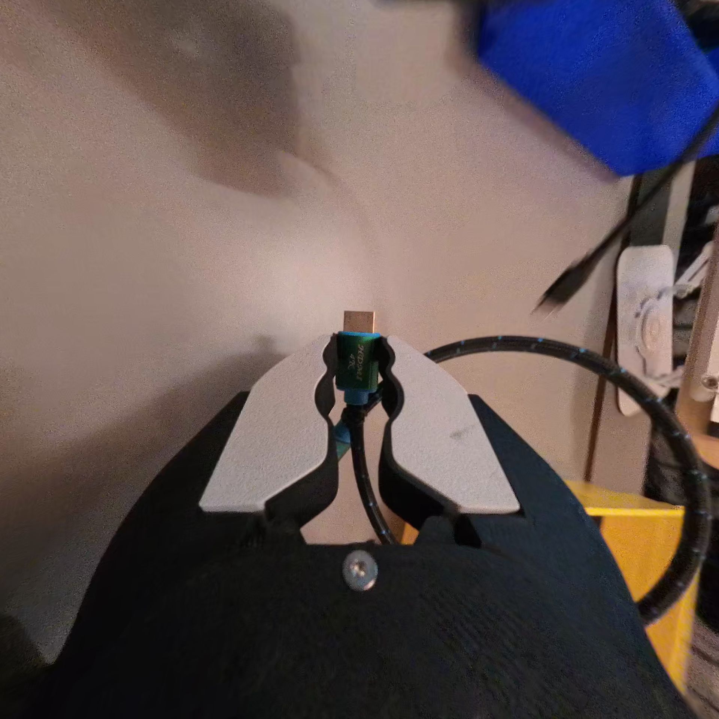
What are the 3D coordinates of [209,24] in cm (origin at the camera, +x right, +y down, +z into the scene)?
(-8.2, -18.3, 16.5)

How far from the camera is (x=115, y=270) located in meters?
0.15

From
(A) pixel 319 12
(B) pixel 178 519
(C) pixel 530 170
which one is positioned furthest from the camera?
(C) pixel 530 170

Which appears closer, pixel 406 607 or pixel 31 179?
pixel 406 607

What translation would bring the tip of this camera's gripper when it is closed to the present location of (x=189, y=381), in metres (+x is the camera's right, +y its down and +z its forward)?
(-0.099, 0.021, 0.030)

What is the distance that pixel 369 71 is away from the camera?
211 mm

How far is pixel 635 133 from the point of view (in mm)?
298

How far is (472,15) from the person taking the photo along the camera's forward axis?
0.25m

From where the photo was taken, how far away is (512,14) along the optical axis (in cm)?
21.1

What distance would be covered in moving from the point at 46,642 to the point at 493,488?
236 mm

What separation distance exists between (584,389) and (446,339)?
0.24 meters

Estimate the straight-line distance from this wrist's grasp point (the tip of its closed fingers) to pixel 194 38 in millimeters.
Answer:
188

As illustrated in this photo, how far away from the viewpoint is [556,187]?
320 millimetres

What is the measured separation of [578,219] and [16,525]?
1.694 feet

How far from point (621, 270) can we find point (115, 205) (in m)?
0.52

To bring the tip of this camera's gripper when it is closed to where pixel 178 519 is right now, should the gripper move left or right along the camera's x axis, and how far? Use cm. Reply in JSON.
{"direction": "left", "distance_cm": 3.7}

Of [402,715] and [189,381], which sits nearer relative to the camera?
[402,715]

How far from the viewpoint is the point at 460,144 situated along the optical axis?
25.4 cm

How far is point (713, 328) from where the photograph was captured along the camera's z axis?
11.26 inches

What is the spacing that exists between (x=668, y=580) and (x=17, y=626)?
0.920ft

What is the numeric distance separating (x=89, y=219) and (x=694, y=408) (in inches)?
19.52

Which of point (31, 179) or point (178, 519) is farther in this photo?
point (31, 179)

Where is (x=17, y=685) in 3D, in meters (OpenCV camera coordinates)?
(-0.157, 0.149, 0.138)

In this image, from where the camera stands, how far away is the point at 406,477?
6.9cm

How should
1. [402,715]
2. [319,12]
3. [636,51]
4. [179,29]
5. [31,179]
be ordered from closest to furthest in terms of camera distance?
[402,715], [31,179], [179,29], [319,12], [636,51]

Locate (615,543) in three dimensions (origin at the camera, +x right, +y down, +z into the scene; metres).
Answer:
(0.285, 0.205, 0.336)

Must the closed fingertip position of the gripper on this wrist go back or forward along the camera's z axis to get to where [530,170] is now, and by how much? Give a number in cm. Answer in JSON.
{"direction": "forward", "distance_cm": 15.3}
